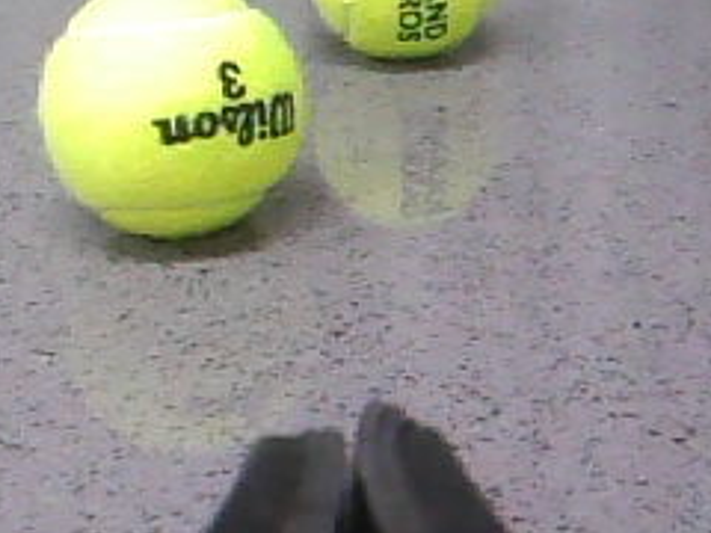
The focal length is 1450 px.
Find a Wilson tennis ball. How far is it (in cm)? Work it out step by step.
Location: (170, 78)
Endpoints: (39, 105), (303, 105)
Size in the image = 303 - 39 = 264 px
True size ~ 6.6 cm
Distance from the camera = focal length * true size / size in the image = 1450 * 6.6 / 264 = 36.2 cm
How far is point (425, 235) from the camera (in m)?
0.379
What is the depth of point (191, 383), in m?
0.313
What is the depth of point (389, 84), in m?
0.496
